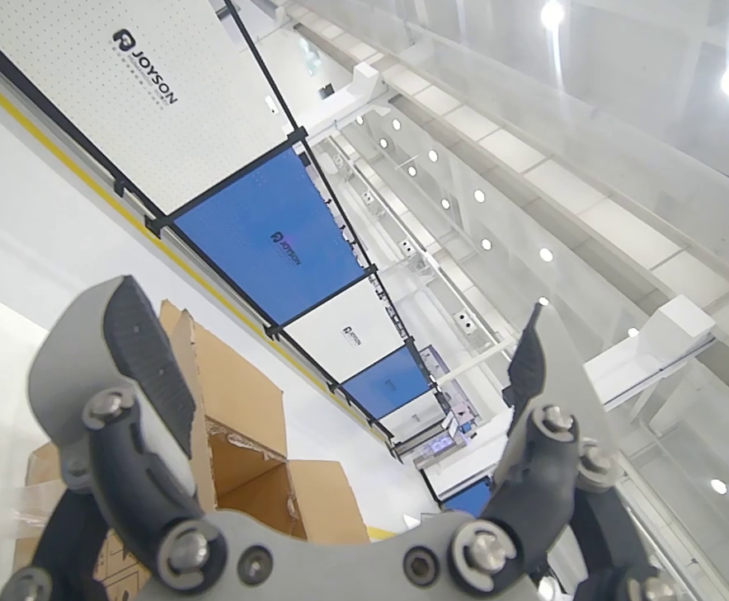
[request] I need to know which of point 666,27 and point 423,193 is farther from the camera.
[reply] point 423,193
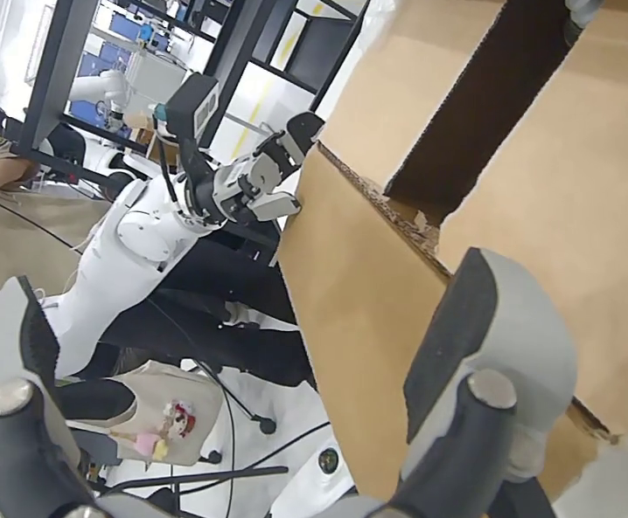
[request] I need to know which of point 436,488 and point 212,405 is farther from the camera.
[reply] point 212,405
